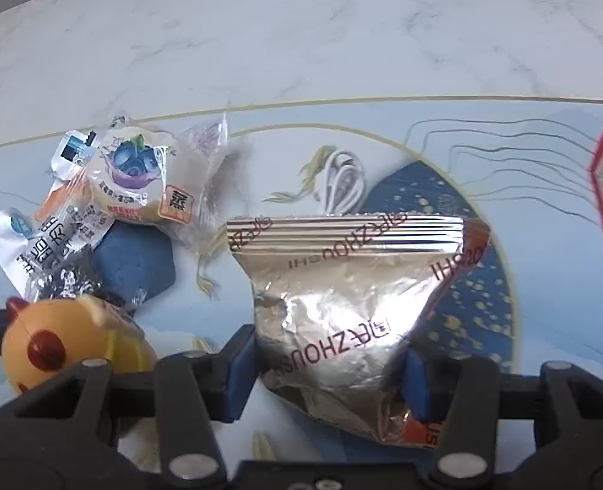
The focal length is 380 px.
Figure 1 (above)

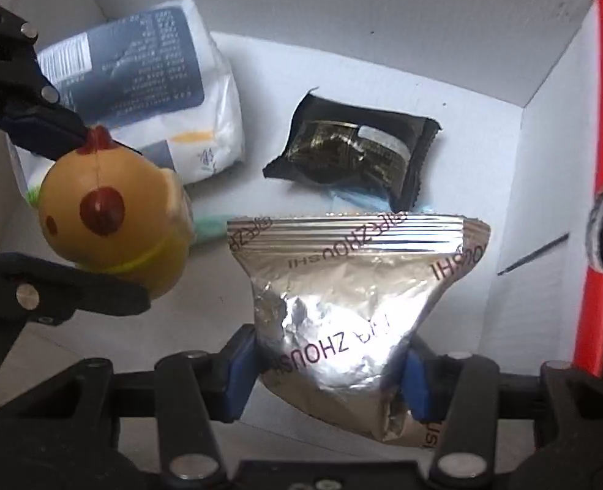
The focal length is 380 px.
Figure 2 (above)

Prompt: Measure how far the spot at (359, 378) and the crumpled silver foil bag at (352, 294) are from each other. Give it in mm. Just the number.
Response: 25

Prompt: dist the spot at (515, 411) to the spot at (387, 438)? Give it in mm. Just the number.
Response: 46

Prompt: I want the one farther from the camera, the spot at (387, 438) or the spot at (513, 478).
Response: spot at (387, 438)

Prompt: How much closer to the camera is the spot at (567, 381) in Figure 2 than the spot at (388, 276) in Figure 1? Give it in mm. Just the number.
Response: 40

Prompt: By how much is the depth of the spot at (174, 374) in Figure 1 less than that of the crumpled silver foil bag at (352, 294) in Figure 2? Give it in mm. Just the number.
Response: 24

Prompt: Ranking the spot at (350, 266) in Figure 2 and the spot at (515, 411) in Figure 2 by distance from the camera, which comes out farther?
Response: spot at (350, 266) in Figure 2

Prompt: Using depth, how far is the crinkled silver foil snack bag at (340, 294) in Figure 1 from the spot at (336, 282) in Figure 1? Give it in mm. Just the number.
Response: 4

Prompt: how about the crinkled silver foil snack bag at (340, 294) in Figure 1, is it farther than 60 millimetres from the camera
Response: yes

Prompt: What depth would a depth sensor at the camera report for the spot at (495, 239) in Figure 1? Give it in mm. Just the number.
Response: 183

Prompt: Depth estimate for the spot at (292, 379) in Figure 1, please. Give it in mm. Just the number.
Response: 122

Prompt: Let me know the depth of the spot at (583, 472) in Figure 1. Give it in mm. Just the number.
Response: 44

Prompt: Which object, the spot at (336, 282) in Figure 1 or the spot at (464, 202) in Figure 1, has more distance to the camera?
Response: spot at (464, 202) in Figure 1

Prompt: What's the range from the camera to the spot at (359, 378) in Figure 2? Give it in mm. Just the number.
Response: 110

